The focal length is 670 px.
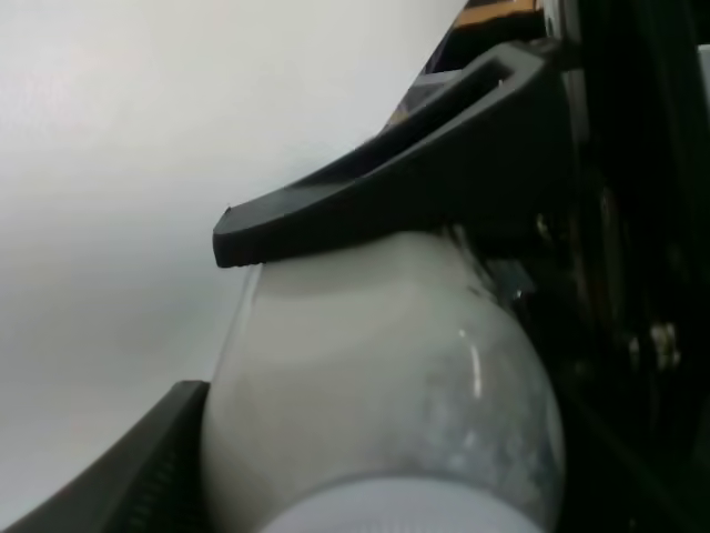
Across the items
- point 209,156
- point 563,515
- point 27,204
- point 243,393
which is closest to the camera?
point 563,515

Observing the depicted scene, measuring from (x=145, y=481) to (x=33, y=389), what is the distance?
288mm

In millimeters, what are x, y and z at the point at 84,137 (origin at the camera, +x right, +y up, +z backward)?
(-138, 66, -346)

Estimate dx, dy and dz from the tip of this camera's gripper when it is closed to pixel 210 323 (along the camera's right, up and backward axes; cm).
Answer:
(-9.5, -0.6, -29.8)

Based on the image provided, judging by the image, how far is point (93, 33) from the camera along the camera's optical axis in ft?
1.14

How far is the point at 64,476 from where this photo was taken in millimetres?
349

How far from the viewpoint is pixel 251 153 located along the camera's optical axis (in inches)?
17.18

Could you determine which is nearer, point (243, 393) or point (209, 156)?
point (243, 393)

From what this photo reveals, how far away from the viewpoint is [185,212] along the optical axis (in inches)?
15.68

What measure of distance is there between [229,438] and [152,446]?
11 millimetres

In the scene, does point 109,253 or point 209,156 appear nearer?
point 109,253

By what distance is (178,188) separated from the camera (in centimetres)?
39.3

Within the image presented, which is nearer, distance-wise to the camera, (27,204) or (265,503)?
(265,503)

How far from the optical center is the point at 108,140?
356 mm

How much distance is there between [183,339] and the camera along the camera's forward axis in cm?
40.2

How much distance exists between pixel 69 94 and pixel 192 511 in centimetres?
30.8

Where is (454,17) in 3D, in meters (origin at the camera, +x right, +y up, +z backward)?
(0.089, 0.233, -0.633)

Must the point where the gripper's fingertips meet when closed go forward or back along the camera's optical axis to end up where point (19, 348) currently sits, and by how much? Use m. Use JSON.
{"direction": "forward", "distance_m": 0.206}

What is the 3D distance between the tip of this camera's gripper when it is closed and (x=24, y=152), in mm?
271

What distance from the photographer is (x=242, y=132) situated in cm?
42.9

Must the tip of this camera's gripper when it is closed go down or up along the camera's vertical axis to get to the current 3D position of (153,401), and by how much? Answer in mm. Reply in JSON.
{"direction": "down", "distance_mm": 48}

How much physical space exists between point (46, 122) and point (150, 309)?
0.11m

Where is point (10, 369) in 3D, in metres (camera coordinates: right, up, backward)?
(-0.165, -0.048, -0.324)

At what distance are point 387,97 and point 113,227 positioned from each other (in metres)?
0.27

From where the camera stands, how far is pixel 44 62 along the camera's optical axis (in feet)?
1.07

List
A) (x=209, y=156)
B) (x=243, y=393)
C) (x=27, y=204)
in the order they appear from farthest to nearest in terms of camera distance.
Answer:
1. (x=209, y=156)
2. (x=27, y=204)
3. (x=243, y=393)

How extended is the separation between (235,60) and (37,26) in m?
0.13
